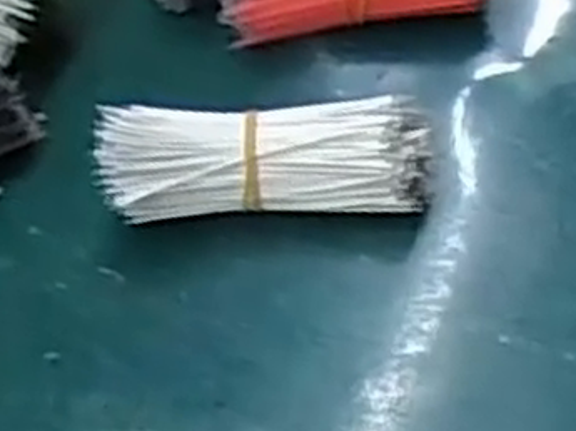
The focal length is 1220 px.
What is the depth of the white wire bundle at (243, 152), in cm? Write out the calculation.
Edge pixels: (96, 167), (432, 154)
Real span ≈ 10.3 cm
Span in the image = √((432 − 96)² + (167 − 154)²) = 336 px
Depth = focal length × real span / span in the image = 1220 × 10.3 / 336 = 37.4 cm
